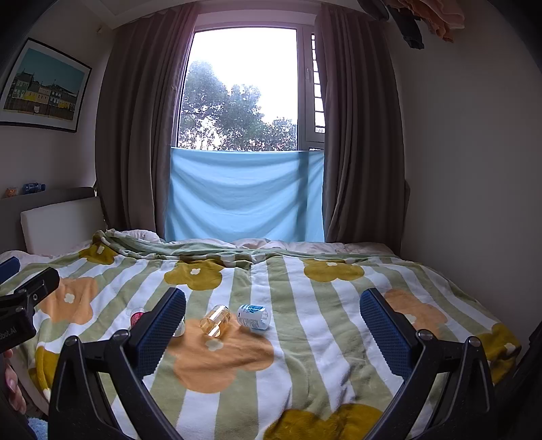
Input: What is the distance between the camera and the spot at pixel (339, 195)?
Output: About 1.17 m
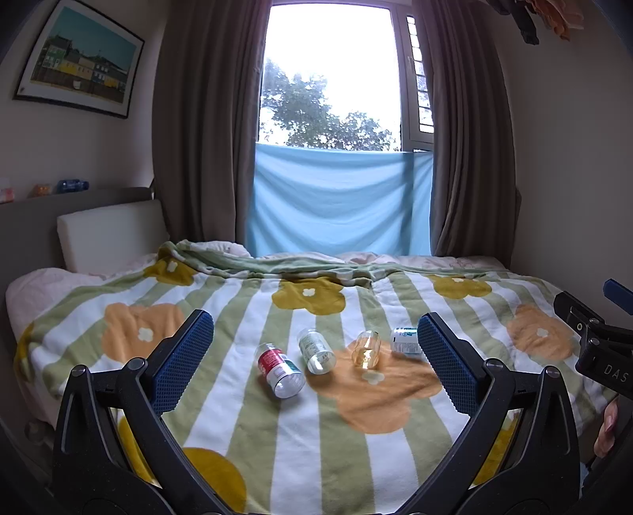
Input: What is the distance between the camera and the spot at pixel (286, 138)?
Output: About 1.31 m
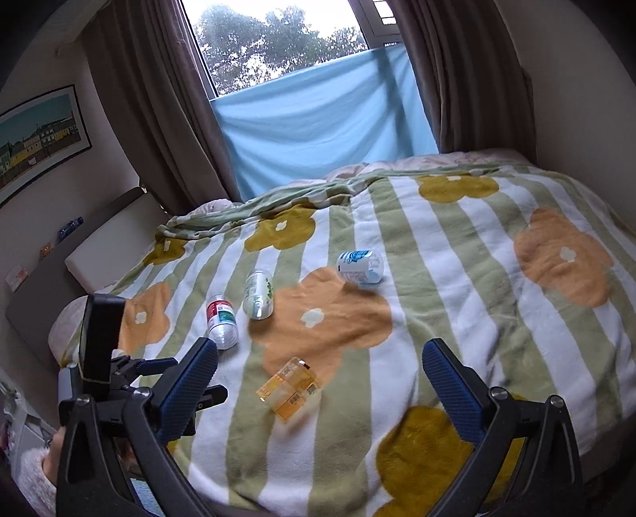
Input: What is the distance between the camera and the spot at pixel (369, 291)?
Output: About 0.43 m
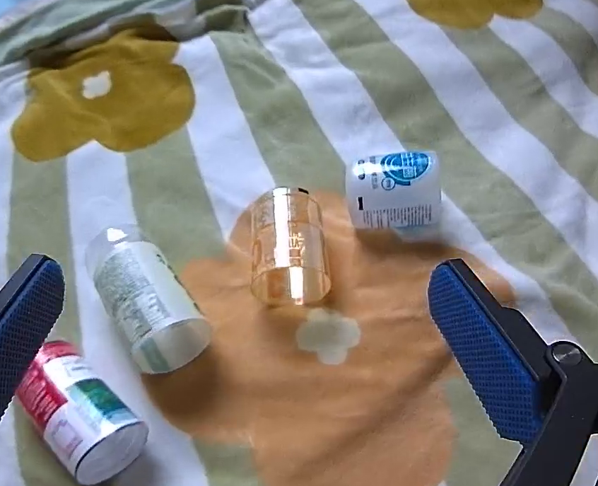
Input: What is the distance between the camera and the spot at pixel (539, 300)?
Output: About 0.30 m
